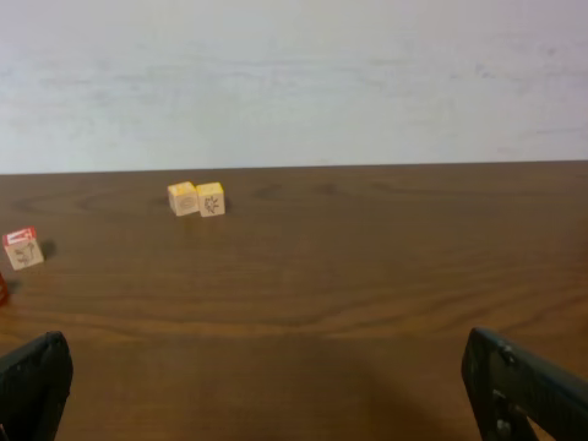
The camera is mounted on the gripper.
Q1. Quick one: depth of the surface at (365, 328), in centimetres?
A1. The camera is 33.3 centimetres from the surface at (365, 328).

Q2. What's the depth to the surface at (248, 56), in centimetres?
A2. I'd say 52.5 centimetres.

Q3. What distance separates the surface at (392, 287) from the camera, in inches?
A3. Around 14.9 inches.

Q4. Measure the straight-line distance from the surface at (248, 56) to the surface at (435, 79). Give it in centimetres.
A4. The distance is about 26.1 centimetres.

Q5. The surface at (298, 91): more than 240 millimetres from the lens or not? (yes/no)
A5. Yes.

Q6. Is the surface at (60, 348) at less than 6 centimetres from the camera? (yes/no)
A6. No.

